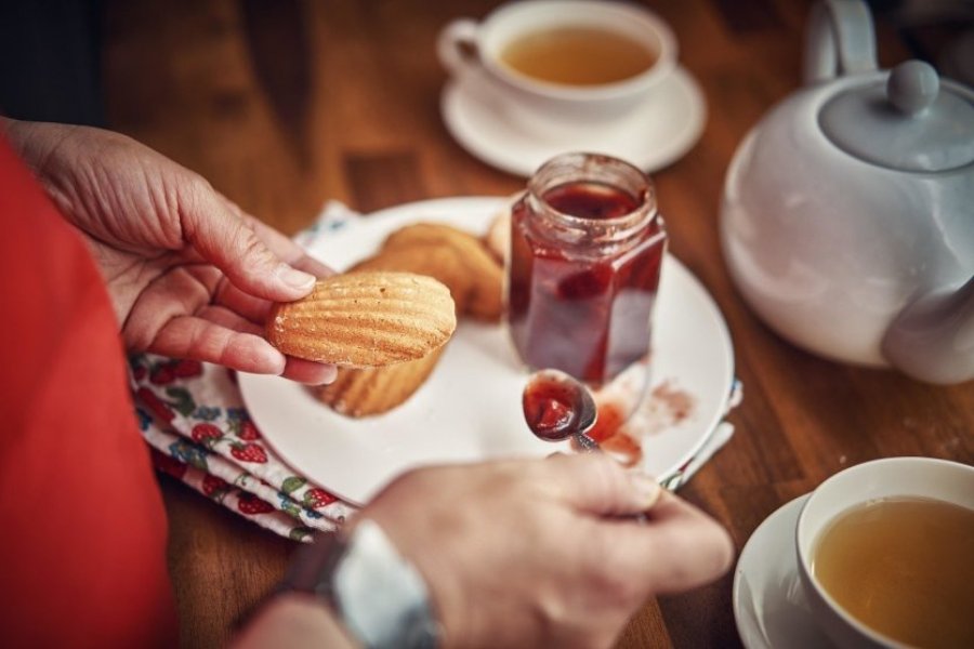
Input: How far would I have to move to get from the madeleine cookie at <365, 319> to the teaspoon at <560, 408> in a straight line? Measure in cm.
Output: 8.2
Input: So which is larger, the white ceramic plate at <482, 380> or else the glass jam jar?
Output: white ceramic plate
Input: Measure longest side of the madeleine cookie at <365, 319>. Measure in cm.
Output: 7.1
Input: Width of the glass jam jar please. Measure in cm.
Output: 6.0
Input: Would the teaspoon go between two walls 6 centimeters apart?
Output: yes
